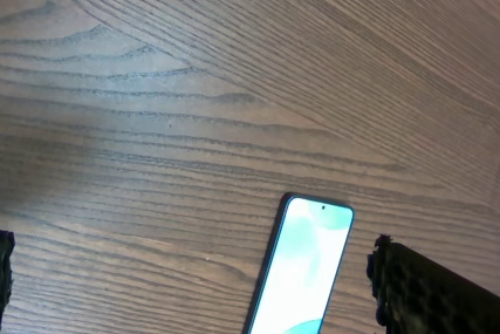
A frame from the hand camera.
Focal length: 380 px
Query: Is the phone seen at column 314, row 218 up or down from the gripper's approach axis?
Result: down
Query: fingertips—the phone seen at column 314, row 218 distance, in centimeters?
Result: 23.6
